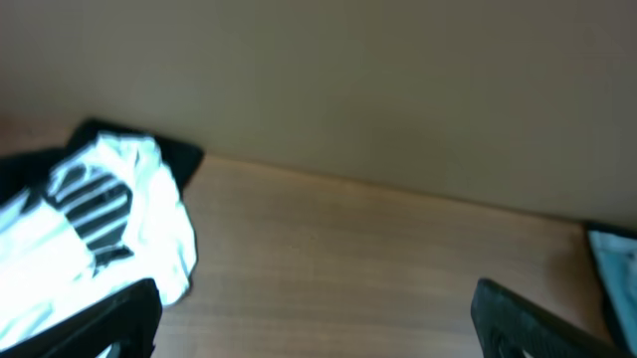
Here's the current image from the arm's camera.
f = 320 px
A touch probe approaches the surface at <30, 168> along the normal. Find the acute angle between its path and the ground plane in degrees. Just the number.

84

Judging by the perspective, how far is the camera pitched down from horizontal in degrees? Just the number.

56

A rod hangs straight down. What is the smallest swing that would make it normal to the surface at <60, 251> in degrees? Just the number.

2

